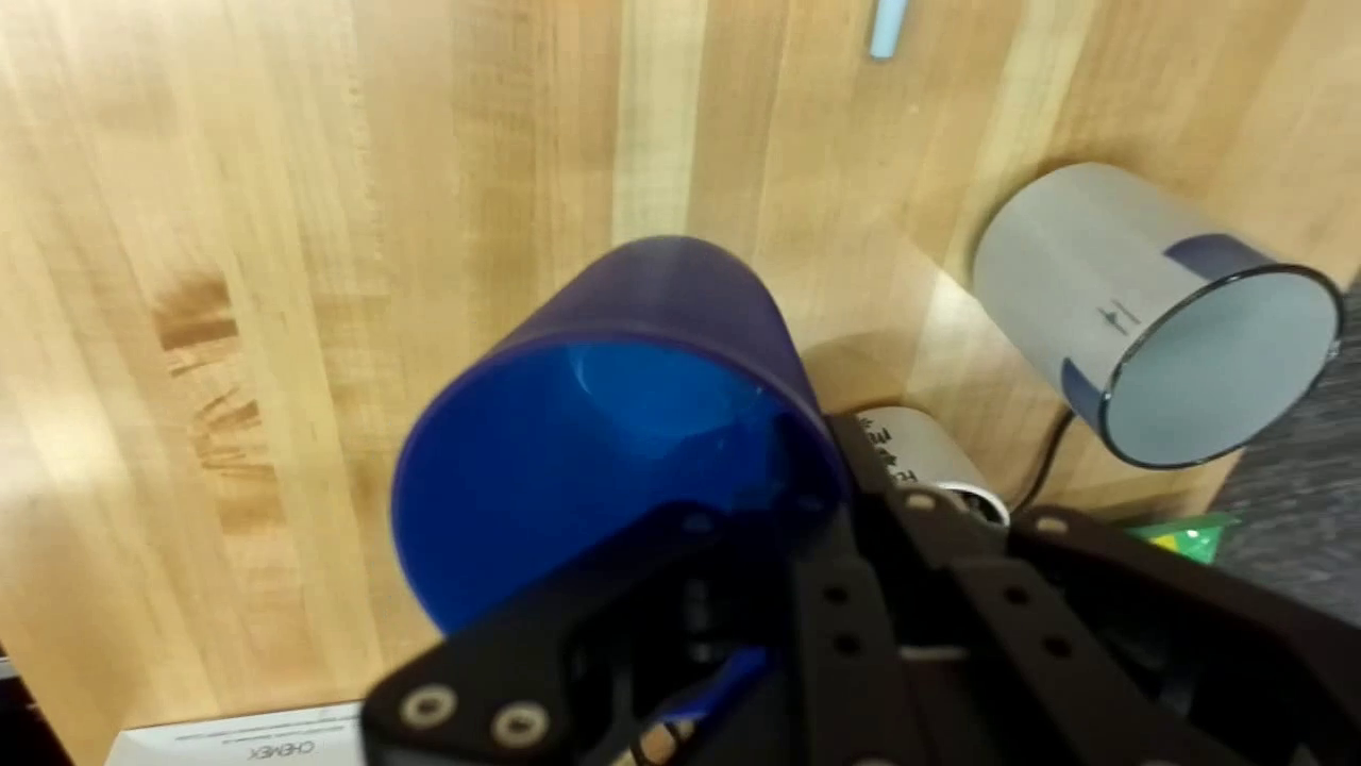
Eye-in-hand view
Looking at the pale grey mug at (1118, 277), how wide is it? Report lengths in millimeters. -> Close to 71 mm.
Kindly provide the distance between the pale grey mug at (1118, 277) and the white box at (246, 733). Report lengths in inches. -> Approximately 17.8 in.
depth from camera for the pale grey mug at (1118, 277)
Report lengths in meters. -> Maybe 0.237 m.
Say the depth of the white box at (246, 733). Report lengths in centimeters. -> Looks like 40.7 cm.
